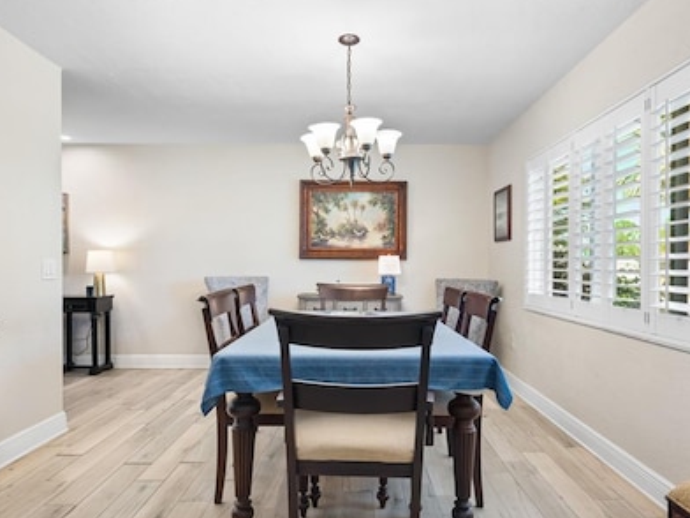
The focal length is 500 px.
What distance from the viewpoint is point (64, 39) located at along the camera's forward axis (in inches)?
120

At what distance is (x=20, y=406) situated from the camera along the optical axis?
301cm

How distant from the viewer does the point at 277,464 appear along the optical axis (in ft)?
9.16

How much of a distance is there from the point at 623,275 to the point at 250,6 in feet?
7.97

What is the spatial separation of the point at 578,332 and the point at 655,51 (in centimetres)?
169

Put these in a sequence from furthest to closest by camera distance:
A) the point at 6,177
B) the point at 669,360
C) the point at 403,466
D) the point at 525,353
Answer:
the point at 525,353 → the point at 6,177 → the point at 669,360 → the point at 403,466

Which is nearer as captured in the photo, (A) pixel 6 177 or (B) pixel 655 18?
(B) pixel 655 18

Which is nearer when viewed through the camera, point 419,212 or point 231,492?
point 231,492

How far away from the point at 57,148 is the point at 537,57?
10.5 ft

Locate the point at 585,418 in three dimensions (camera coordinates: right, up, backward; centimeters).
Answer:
(151, -100, -306)

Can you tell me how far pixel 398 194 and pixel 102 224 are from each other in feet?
10.8

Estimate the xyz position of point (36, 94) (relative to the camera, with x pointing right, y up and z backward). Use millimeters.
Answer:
(-1931, 1025, -3245)

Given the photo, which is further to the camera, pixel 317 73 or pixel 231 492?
pixel 317 73

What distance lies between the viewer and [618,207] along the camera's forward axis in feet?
9.21

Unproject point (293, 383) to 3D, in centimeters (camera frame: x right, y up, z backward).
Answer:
(-17, -42, -169)

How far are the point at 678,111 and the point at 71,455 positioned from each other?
3.70 meters

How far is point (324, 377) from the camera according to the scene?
74.2 inches

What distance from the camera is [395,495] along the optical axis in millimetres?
2389

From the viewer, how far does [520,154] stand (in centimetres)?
448

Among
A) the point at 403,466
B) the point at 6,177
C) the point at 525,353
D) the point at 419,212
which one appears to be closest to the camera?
the point at 403,466

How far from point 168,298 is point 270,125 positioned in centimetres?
225

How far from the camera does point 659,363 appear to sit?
234cm

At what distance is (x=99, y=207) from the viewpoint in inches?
222
